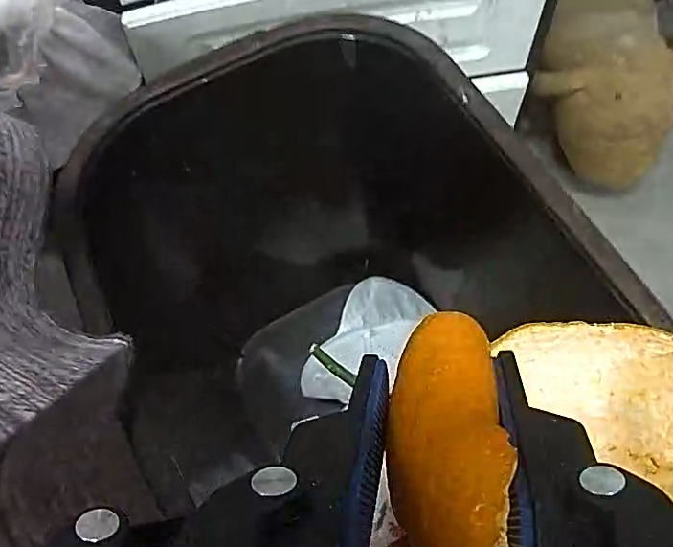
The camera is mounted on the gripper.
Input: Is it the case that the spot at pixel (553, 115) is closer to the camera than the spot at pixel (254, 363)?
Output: No
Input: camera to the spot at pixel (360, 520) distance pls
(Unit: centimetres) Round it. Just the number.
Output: 8
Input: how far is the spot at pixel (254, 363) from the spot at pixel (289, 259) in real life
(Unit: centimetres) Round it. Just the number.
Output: 12
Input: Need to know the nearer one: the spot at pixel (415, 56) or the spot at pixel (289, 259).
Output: spot at pixel (415, 56)
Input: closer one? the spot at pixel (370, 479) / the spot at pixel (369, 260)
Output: spot at pixel (370, 479)
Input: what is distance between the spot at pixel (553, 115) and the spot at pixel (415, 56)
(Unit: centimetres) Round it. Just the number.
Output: 57
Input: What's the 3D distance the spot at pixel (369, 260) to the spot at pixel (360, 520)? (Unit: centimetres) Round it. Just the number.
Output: 43
